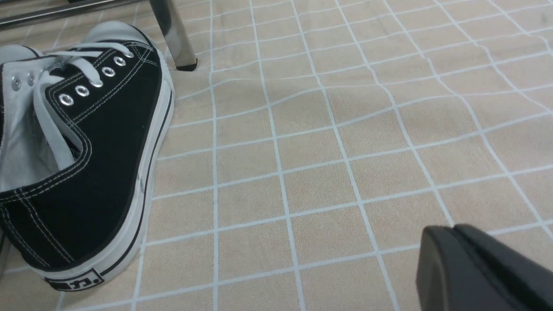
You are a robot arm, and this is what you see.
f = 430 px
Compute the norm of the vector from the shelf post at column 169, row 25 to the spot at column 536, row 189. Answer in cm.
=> approx 34.0 cm
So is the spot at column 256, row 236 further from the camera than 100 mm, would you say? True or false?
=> true
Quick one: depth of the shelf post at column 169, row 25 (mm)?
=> About 416 mm from the camera.
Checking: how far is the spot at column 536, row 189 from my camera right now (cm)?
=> I'd say 27.9 cm.
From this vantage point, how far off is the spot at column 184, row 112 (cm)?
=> Close to 40.4 cm.
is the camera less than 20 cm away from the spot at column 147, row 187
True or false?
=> false
